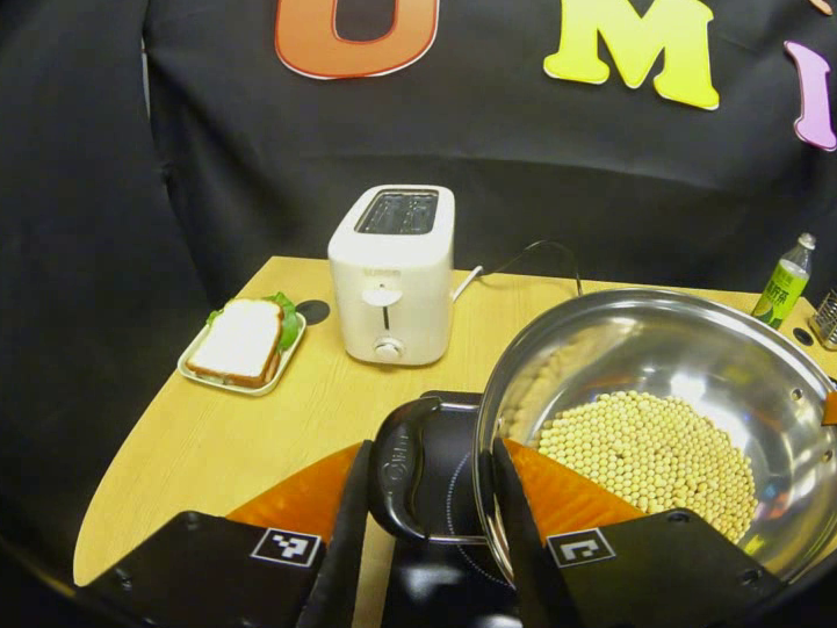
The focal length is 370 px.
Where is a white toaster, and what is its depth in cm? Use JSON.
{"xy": [394, 236], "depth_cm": 34.4}
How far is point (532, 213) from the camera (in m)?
0.599
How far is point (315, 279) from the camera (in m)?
0.544
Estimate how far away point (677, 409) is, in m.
0.212
